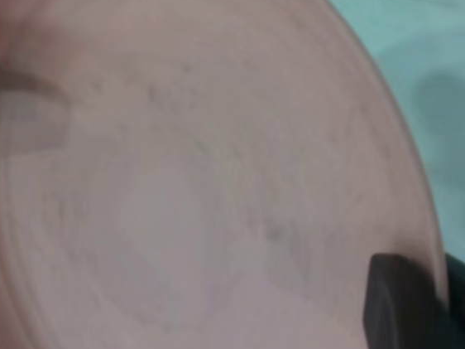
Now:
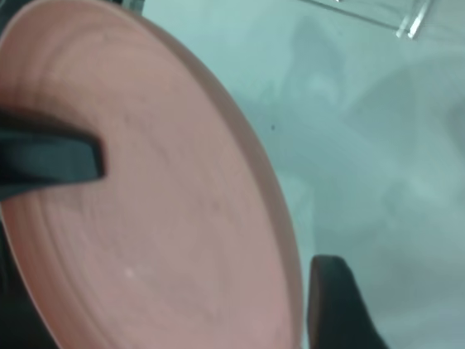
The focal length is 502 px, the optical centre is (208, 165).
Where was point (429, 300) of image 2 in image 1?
hidden
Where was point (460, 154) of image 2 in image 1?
[430, 131]
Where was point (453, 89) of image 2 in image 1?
[431, 59]
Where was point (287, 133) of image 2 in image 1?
hidden
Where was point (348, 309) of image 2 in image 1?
on the gripper
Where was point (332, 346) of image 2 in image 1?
on the gripper
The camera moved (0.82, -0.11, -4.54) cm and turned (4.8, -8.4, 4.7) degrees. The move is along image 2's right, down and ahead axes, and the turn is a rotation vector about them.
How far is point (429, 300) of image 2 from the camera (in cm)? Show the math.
Match in image 1: hidden, so can't triangulate
Depth ~ 30.7 cm
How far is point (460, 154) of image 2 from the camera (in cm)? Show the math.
Match in image 1: (430, 131)
Lens distortion: small
With the camera's turn undone = (430, 131) rotated by (-4.8, 8.4, -4.7) degrees = (521, 149)
Parallax in x = 521 - 460 = 61 px
Pixels from centre = 521 - 208 = 313 px
Depth = (focal length * move right - pixels from centre * move ahead) / parallax = (502 * 0.82 - 313 * (-4.54)) / 61 = (411.64 - (-1421.02)) / 61 = 1832.66 / 61 = 30.0 cm
